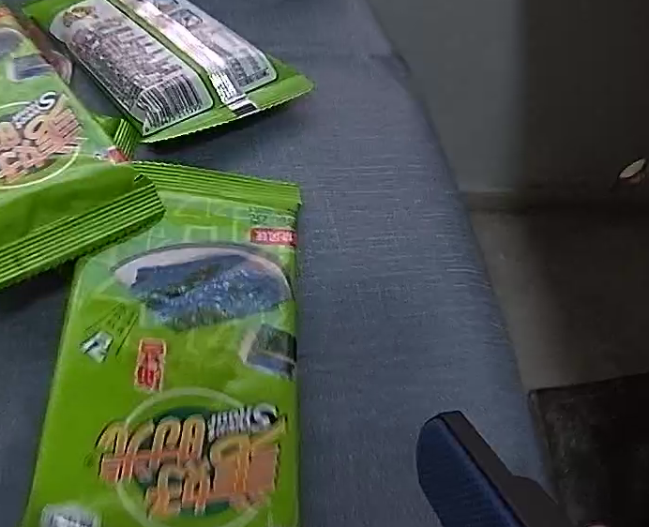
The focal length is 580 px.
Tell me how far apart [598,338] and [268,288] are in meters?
0.972

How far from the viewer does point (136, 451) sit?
14.1 centimetres

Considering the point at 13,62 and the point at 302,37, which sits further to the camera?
the point at 302,37

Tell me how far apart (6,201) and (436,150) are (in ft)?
0.595

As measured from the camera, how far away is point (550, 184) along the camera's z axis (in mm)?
1049

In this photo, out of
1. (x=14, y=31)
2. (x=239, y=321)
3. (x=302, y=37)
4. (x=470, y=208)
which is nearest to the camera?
(x=239, y=321)

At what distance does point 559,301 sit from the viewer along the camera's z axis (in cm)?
101.1

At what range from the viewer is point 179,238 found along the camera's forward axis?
180 millimetres

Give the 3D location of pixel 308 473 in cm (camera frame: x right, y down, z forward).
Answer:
(-0.3, 6.2, 16.5)

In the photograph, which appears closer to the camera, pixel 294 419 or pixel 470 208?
pixel 294 419

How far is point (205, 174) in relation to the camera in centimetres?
20.2

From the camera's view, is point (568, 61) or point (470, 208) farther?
point (470, 208)

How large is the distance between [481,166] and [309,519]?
2.944 ft

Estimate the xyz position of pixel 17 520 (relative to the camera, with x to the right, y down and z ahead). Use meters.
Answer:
(-0.084, 0.076, 0.138)

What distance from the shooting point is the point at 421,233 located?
22.4cm

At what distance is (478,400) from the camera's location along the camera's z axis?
189 millimetres

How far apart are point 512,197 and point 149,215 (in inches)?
38.40

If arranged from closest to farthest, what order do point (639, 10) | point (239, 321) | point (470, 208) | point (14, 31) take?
point (239, 321), point (14, 31), point (639, 10), point (470, 208)

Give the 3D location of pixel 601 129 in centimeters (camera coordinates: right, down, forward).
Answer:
(51.6, -22.9, 94.5)

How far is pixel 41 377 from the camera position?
0.536ft

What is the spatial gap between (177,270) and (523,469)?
0.437 feet

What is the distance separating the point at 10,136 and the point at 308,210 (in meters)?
0.112

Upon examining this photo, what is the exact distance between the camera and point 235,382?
160 mm
